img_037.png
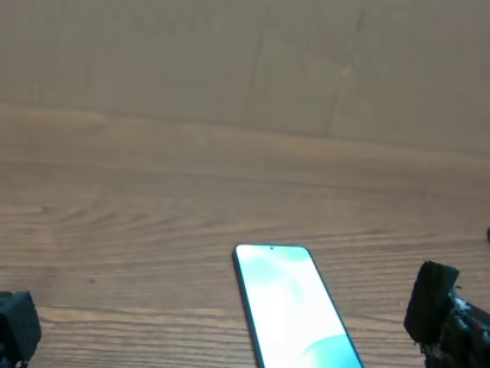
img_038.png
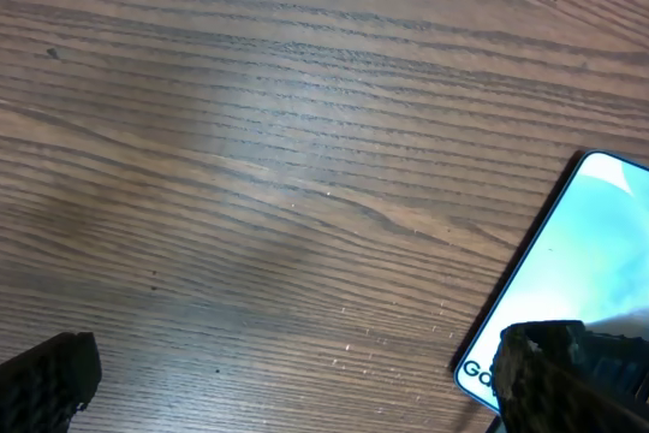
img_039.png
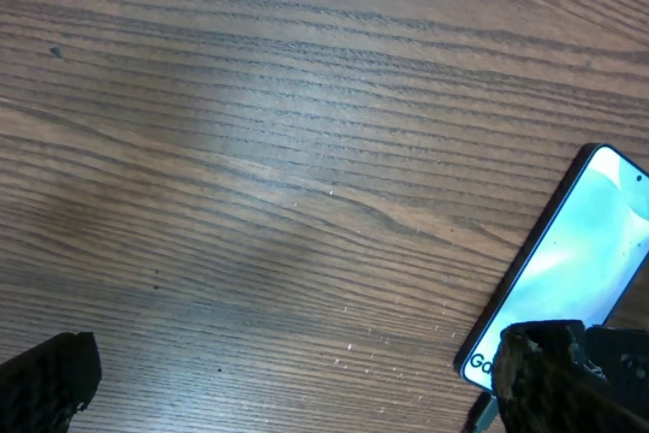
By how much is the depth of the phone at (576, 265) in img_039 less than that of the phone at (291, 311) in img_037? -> 7.9 cm.
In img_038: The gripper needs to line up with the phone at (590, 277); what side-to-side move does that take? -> Right by 18.9 cm.
